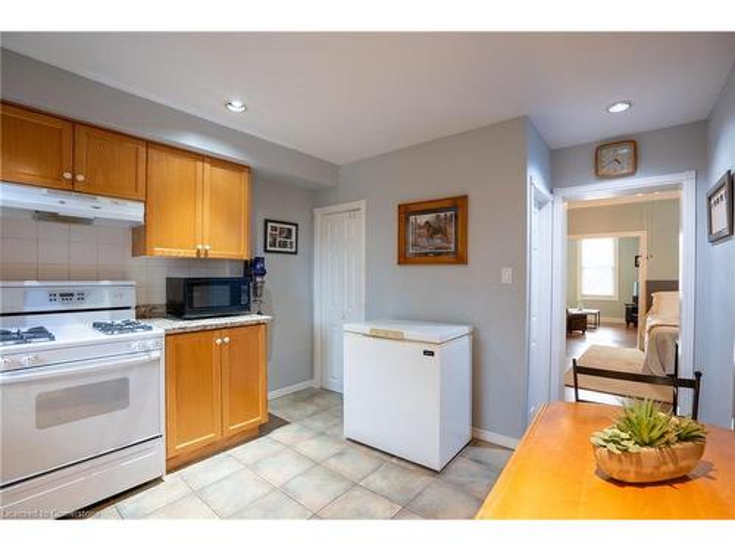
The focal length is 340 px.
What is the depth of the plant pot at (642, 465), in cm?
82.4
